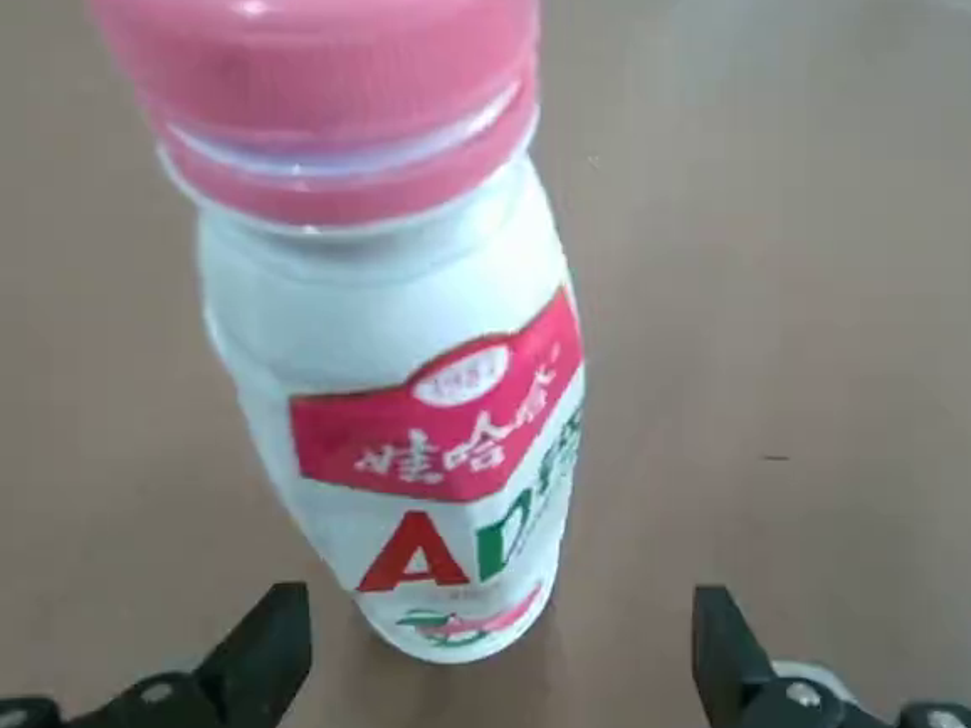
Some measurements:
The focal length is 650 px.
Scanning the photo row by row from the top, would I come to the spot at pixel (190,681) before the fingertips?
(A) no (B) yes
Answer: A
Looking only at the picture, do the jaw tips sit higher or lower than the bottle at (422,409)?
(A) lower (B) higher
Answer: A
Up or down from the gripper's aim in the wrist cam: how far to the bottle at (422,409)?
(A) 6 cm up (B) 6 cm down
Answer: A
